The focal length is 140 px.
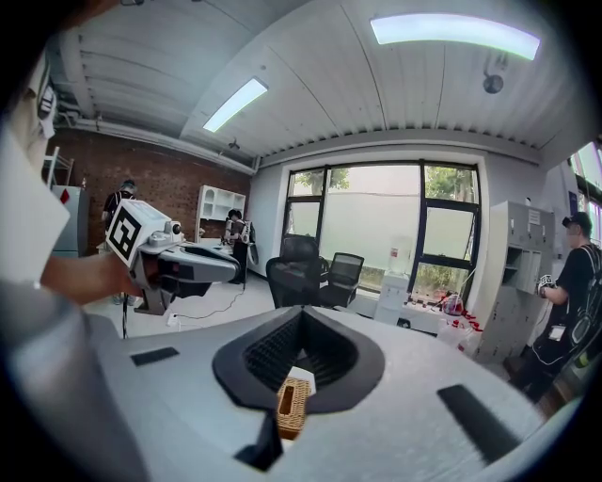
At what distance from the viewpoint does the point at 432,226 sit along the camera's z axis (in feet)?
5.521

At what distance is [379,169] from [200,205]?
135.92 inches

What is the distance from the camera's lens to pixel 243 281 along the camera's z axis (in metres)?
2.817

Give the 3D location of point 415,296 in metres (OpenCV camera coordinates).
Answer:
(1.677, 0.888, 1.713)

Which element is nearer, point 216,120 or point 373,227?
point 216,120

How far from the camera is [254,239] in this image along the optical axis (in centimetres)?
284.1

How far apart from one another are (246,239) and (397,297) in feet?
8.617

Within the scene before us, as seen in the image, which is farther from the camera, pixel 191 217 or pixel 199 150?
pixel 191 217

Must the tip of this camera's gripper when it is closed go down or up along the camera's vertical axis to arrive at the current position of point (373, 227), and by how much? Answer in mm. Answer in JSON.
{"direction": "up", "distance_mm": 214}

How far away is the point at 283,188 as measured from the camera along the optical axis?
3.131 metres

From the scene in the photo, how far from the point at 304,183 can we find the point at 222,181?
6.363 feet

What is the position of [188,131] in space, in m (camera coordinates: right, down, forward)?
(-2.078, -1.913, 1.783)

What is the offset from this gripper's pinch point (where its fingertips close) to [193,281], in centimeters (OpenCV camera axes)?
(-13.8, 0.6, 4.8)

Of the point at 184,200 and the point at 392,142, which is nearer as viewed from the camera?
the point at 392,142

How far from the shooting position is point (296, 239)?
1.089 m

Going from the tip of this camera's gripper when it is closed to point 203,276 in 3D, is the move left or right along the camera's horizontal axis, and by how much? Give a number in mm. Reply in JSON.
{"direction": "left", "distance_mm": 121}

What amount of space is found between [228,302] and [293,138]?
3.089m

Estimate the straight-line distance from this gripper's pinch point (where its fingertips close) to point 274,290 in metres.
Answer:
0.891

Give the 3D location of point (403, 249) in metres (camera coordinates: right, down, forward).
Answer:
(1.190, 0.145, 1.491)

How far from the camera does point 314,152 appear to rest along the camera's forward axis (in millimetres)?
2401

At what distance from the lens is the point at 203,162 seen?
8.266 feet

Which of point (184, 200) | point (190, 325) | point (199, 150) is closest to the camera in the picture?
point (190, 325)

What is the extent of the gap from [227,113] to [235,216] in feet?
5.915

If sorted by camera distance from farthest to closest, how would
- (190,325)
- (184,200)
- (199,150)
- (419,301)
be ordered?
(184,200) → (199,150) → (419,301) → (190,325)

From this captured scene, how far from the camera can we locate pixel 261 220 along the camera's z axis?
3.303 metres

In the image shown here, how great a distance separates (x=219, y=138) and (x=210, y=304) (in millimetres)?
3089

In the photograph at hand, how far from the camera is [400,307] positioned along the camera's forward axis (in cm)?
141.5
